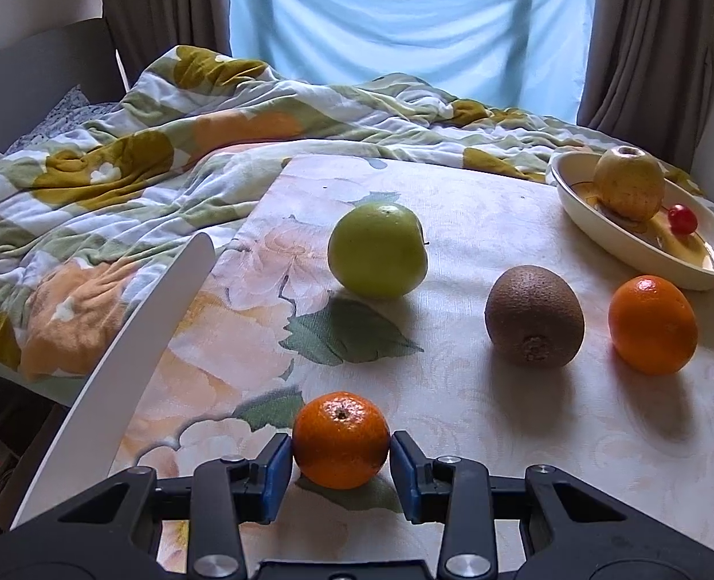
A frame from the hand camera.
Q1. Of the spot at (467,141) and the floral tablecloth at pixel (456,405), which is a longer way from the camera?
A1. spot at (467,141)

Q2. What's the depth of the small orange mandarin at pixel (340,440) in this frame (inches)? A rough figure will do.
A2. 5

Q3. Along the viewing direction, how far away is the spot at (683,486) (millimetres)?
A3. 145

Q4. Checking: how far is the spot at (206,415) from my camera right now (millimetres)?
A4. 178

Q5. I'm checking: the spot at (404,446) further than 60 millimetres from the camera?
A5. yes

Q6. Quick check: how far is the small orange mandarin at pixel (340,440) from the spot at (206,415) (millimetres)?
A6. 78

